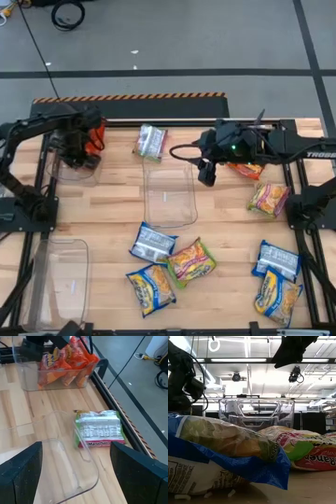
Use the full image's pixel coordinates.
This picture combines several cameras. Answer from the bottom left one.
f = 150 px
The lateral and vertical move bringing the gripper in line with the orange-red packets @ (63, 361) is 0.5 inches to the left and 2.5 inches up.
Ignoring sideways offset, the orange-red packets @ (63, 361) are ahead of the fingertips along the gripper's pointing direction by 16.0 inches.
